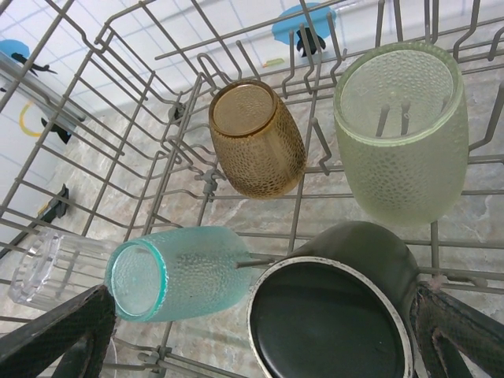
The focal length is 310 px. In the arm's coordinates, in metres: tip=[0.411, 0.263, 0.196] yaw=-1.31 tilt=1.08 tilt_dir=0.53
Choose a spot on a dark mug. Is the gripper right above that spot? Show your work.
Dark mug: at (331, 315)
Going straight down, the gripper lands at: (325, 329)
Offset right in the picture ~ 0.004 m
Offset up in the picture ~ 0.005 m
Picture right, in the arm's axes = (cos(yaw), sin(yaw)) = (cos(-1.31), sin(-1.31)) = (0.258, -0.966)
Picture up, in the arm's axes = (-sin(yaw), cos(yaw)) = (0.966, 0.258)
Move = offset right * picture right + offset up * picture up = 0.004 * (0.258, -0.966) + 0.005 * (0.966, 0.258) = (0.006, -0.003) m
New position = tip + move = (0.411, 0.263) + (0.006, -0.003) = (0.417, 0.260) m
Distance to move = sqrt(0.006**2 + (-0.003)**2) = 0.007 m
Lined up (within 0.02 m)? 0.007 < 0.02, so yes
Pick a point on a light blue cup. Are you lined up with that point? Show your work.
Light blue cup: at (177, 272)
Going straight down, the gripper lands at: (325, 329)
Offset right in the picture ~ -0.094 m
Offset up in the picture ~ 0.041 m
Picture right, in the arm's axes = (cos(yaw), sin(yaw)) = (cos(-1.31), sin(-1.31)) = (0.258, -0.966)
Picture up, in the arm's axes = (-sin(yaw), cos(yaw)) = (0.966, 0.258)
Move = offset right * picture right + offset up * picture up = -0.094 * (0.258, -0.966) + 0.041 * (0.966, 0.258) = (0.015, 0.101) m
New position = tip + move = (0.411, 0.263) + (0.015, 0.101) = (0.426, 0.364) m
Distance to move = sqrt(0.015**2 + 0.101**2) = 0.102 m
Lined up (within 0.02 m)? 0.102 >= 0.02, so no
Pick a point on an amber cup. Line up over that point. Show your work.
Amber cup: at (256, 138)
Going straight down, the gripper lands at: (325, 329)
Offset right in the picture ~ -0.026 m
Offset up in the picture ~ 0.115 m
Picture right, in the arm's axes = (cos(yaw), sin(yaw)) = (cos(-1.31), sin(-1.31)) = (0.258, -0.966)
Picture up, in the arm's axes = (-sin(yaw), cos(yaw)) = (0.966, 0.258)
Move = offset right * picture right + offset up * picture up = -0.026 * (0.258, -0.966) + 0.115 * (0.966, 0.258) = (0.104, 0.055) m
New position = tip + move = (0.411, 0.263) + (0.104, 0.055) = (0.515, 0.318) m
Distance to move = sqrt(0.104**2 + 0.055**2) = 0.118 m
Lined up before the move (within 0.02 m)? 0.118 >= 0.02, so no
